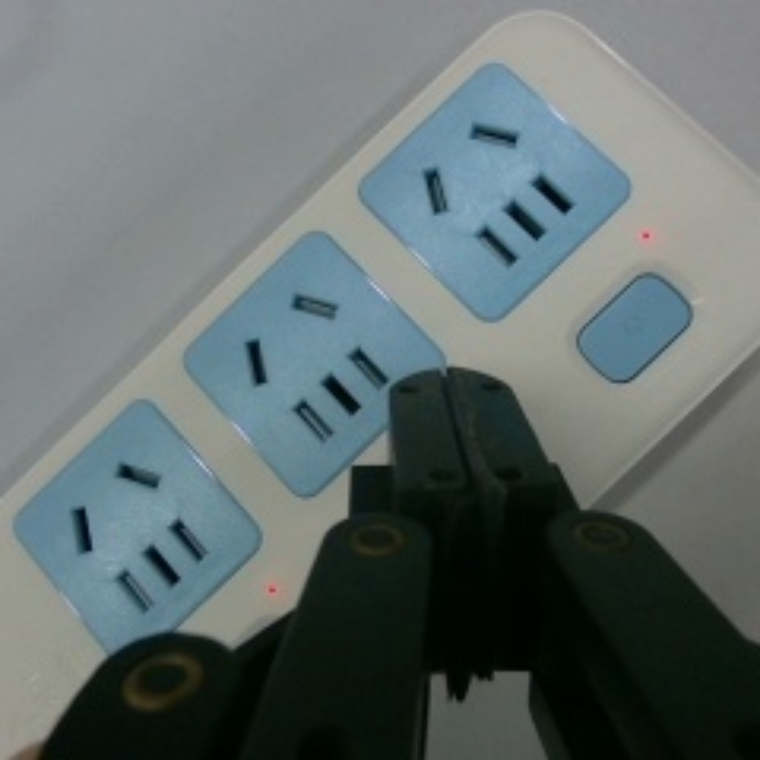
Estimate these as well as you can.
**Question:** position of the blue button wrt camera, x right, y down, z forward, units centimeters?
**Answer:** 4.1, -1.0, 11.1

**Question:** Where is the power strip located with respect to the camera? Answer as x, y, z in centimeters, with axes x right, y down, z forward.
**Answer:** 2.6, -2.3, 11.5

